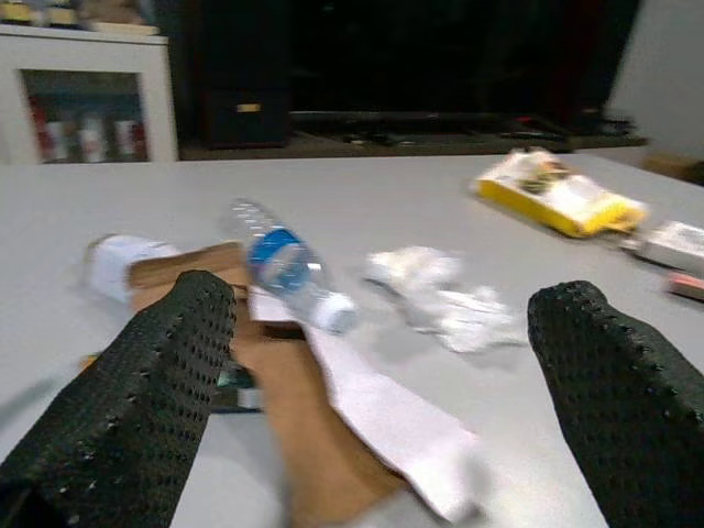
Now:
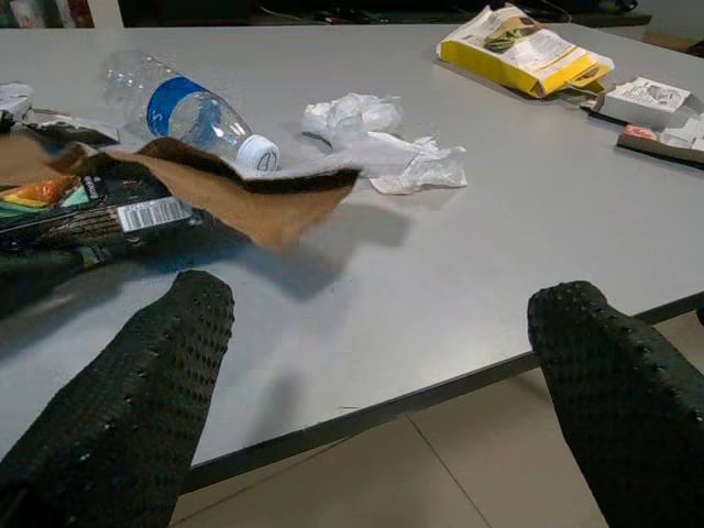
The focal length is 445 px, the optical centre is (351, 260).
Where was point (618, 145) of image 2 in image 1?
[665, 291]
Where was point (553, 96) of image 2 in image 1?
[592, 236]
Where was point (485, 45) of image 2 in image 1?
[521, 186]
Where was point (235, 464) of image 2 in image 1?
out of view
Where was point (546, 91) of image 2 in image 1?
[586, 233]
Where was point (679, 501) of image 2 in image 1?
on the gripper
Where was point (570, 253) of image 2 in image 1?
hidden
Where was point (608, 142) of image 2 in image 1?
[654, 287]
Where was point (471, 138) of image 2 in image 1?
[524, 284]
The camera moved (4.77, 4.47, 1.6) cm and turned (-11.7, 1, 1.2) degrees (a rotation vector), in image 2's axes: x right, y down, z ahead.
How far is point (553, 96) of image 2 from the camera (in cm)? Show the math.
Same point in image 1: (592, 236)
Lens distortion: small
Corrected for the turn = (592, 236) rotated by (11.7, -1, -1.2) degrees = (588, 138)
Disparity in y = 138 - 96 = 42 px
Pixels from centre = 138 - 260 = -122 px
Depth = (focal length · move down - pixels from centre · move ahead) / disparity = (445 · 4.47 - (-122) · 1.6) / 42 = (1989.15 - (-195.2)) / 42 = 2184.35 / 42 = 52.0 cm
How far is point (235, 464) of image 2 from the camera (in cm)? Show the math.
Same point in image 1: out of view, so can't triangulate
Depth ≈ 16.3 cm
